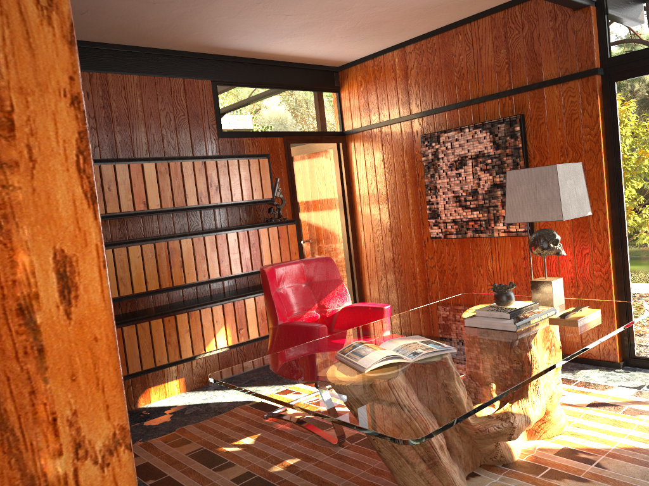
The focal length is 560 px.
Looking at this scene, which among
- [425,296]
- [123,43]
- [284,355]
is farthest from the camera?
[425,296]

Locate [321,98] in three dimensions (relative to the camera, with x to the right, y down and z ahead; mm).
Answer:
(-32, -1350, 5239)

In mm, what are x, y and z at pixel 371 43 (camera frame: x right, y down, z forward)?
(390, -1654, 4648)

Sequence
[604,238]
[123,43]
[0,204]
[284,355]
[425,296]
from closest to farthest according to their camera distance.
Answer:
[0,204] < [284,355] < [604,238] < [123,43] < [425,296]

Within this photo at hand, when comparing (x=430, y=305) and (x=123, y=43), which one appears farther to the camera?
(x=123, y=43)

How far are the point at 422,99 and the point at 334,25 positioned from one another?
1.01m

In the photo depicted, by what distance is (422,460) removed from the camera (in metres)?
2.20

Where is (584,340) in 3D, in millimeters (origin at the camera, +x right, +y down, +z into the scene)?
(1048, 395, 2270)

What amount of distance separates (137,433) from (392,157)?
3.02 m

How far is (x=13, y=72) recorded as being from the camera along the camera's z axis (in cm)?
44

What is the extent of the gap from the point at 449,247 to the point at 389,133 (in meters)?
1.15

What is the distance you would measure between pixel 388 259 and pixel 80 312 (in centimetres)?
477

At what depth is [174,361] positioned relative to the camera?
12.8 ft

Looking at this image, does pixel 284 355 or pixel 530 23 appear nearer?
pixel 284 355

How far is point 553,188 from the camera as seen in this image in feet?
9.00

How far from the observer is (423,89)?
15.2 ft

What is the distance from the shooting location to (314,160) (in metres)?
5.62

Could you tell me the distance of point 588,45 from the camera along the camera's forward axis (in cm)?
362

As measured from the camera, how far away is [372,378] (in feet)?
6.87

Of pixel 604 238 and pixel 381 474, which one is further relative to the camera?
pixel 604 238

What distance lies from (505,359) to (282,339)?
1426mm

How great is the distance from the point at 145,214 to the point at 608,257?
3.08 meters

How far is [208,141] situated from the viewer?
4438 mm
